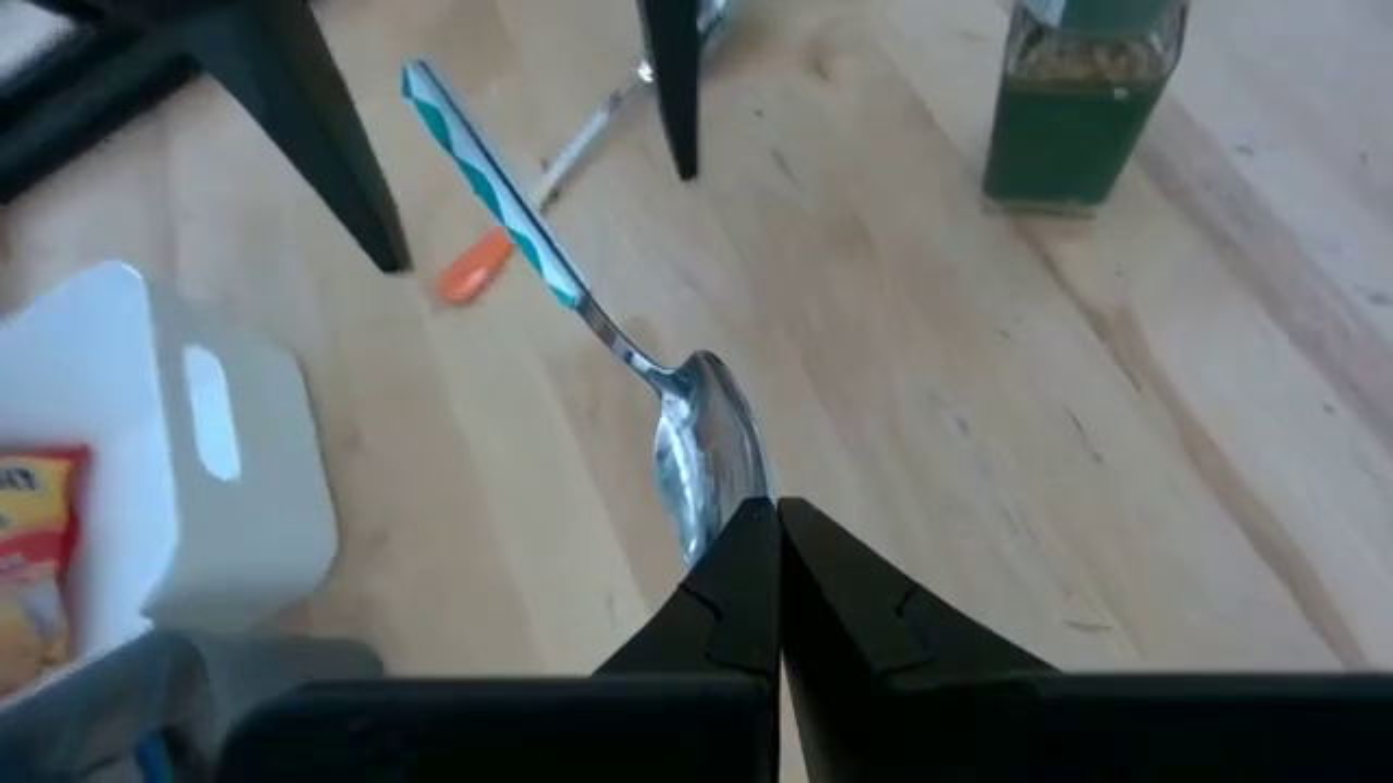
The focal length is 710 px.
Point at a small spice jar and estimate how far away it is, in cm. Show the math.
Position in the image: (1091, 46)
Edges: (999, 87), (1150, 112)
Apparent size = √((1150 - 999)² + (112 - 87)²) = 153 px
True size ≈ 4.2 cm
Depth = focal length · true size / apparent size = 710 · 4.2 / 153 = 19.5 cm
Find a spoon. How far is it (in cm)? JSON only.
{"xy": [708, 455], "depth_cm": 13.0}
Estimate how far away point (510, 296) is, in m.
0.313
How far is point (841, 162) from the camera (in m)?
0.286
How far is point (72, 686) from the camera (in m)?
0.234
